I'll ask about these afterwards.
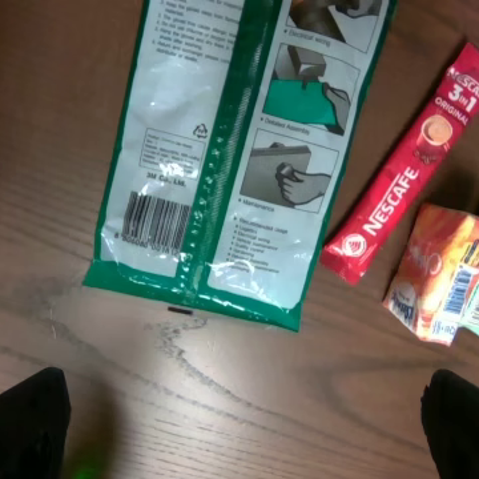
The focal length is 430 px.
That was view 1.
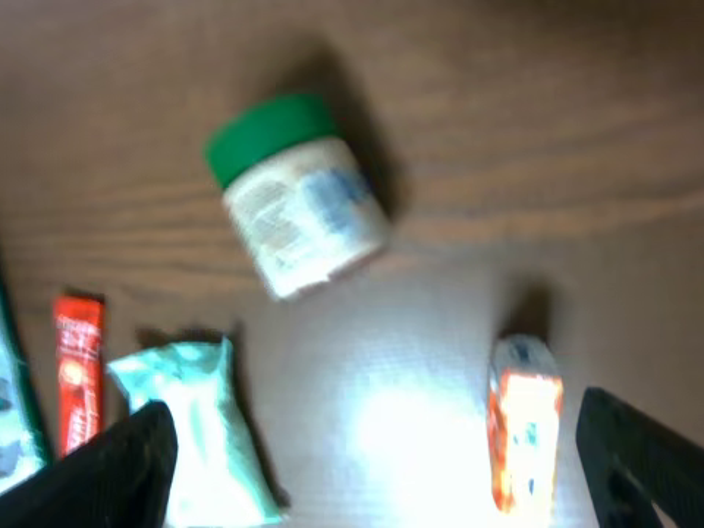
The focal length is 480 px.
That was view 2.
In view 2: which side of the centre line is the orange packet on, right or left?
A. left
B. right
A.
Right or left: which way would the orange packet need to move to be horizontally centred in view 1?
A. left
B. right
A.
